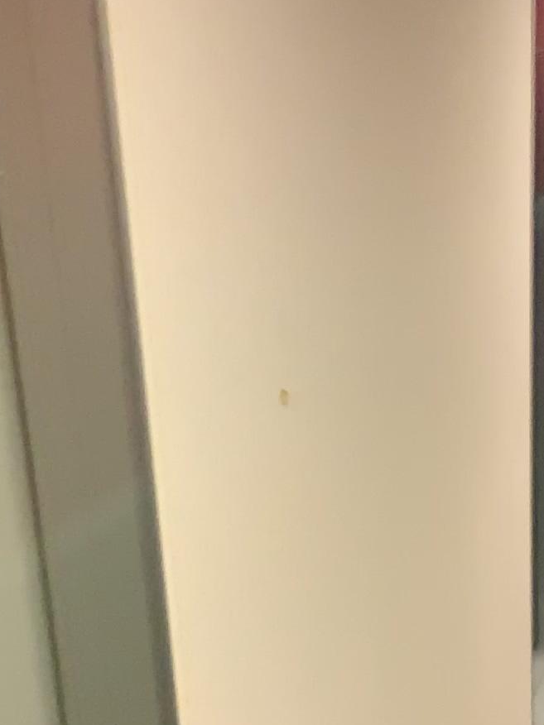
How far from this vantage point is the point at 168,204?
0.99 metres

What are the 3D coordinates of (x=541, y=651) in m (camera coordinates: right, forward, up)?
(0.49, 2.38, -0.53)

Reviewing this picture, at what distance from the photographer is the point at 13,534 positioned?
0.99 meters

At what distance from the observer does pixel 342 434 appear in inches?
54.3

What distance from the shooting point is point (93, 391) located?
0.96 metres

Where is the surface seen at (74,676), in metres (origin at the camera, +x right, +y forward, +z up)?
(-0.16, 1.05, -0.25)

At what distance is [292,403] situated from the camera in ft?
4.06

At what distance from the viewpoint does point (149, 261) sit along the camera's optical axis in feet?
3.16

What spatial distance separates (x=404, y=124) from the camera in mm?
1510

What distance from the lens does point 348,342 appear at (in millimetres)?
1386

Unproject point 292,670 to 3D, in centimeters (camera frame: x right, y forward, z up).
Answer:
(2, 126, -30)

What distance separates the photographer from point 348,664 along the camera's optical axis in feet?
4.64
